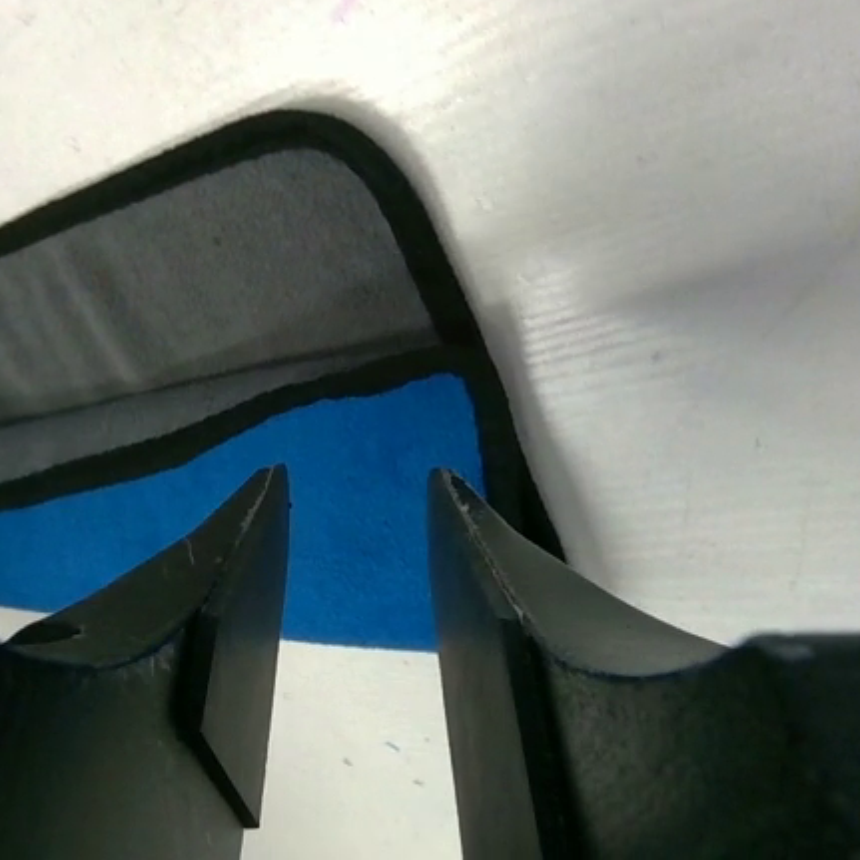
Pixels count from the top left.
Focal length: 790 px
How far in the gripper's pointing direction does the blue cloth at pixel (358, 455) lie beyond the fingertips?

4.4 centimetres

does the gripper's pointing line pass within 2 centimetres of the blue cloth

nope

